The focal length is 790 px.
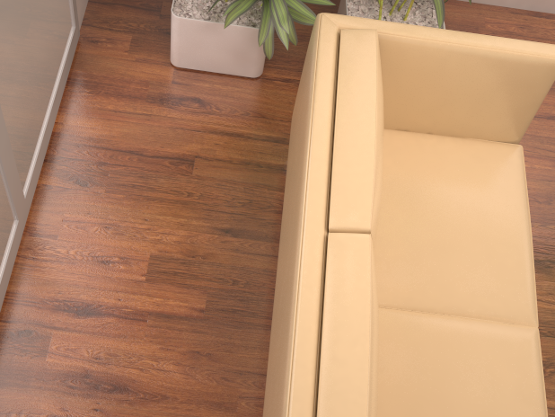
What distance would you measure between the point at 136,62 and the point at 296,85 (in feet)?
2.41

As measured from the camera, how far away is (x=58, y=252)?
302 cm

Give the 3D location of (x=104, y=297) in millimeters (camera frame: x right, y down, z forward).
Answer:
(-654, 334, 2949)

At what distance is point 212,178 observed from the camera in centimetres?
331

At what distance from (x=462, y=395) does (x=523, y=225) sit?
708 mm

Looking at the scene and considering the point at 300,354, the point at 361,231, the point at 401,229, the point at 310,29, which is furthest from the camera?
the point at 310,29

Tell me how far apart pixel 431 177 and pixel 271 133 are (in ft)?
2.72

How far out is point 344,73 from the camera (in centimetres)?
260

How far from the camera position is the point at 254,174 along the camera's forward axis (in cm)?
334

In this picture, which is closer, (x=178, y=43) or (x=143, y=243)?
(x=143, y=243)

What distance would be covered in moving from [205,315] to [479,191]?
1096 mm

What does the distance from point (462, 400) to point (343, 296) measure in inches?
24.3

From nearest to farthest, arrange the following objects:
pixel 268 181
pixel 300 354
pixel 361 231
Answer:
1. pixel 300 354
2. pixel 361 231
3. pixel 268 181

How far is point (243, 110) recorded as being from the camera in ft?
11.6

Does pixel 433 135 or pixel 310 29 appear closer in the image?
pixel 433 135

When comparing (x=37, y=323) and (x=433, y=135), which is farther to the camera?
(x=433, y=135)

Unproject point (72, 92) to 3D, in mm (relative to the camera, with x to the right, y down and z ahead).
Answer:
(-900, -510, 3457)

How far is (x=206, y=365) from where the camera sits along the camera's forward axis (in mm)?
2858

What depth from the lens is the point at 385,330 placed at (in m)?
2.59

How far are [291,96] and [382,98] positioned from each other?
1.06 m

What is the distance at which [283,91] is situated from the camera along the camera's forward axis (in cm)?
361

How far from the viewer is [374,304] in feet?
7.10

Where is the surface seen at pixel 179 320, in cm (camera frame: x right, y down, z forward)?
(-37, 42, 294)
